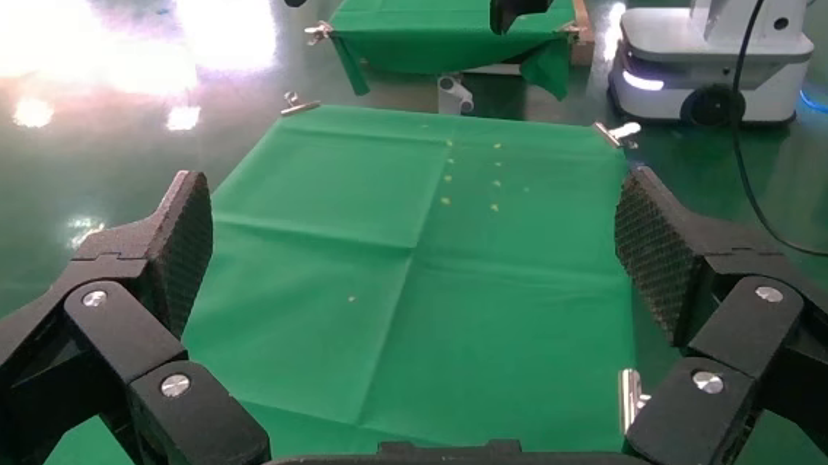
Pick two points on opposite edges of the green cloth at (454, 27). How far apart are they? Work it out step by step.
Actual size ~ 51.5 cm
Opposite edges: (332, 25), (558, 30)
Apparent size = sqrt((558 - 332)**2 + (30 - 25)**2) = 226 px
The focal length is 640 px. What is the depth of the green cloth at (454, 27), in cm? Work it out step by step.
Depth = focal length * actual size / apparent size = 640 * 51.5 / 226 = 145.8 cm
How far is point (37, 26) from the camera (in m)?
3.107
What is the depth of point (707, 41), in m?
1.963
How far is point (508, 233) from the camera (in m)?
0.830
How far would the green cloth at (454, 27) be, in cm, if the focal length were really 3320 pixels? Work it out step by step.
Depth = focal length * actual size / apparent size = 3320 * 51.5 / 226 = 756.5 cm
